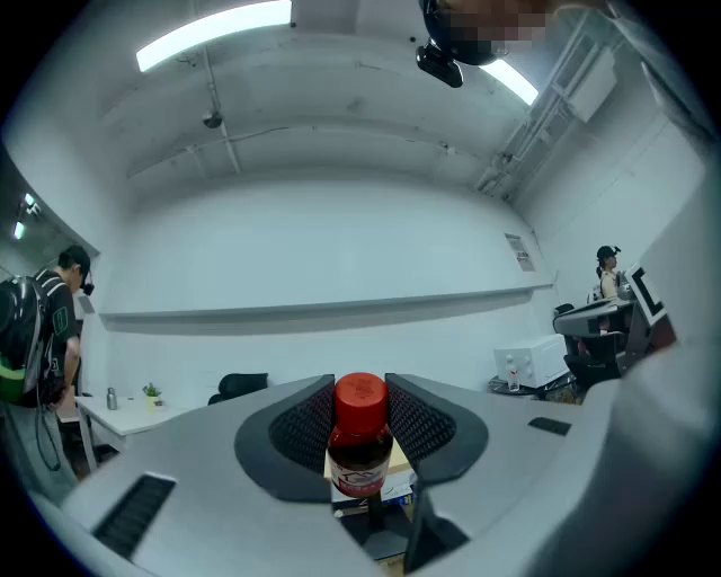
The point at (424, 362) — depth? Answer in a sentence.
The camera sees the point at (424, 362) at a depth of 46.4 inches.
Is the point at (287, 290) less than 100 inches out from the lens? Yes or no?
yes
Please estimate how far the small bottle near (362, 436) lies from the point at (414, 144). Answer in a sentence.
Taking depth into account, the small bottle near (362, 436) and the point at (414, 144) are 93.1 inches apart.
